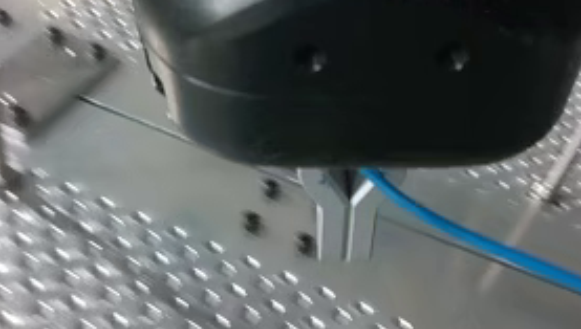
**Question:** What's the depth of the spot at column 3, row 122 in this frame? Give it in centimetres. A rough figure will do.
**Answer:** 35

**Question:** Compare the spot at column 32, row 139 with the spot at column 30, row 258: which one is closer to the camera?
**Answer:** spot at column 30, row 258

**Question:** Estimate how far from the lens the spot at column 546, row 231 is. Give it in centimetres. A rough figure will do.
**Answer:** 38

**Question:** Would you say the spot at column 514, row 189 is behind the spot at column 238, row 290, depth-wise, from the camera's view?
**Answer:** yep

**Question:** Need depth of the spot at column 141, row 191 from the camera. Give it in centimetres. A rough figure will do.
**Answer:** 34

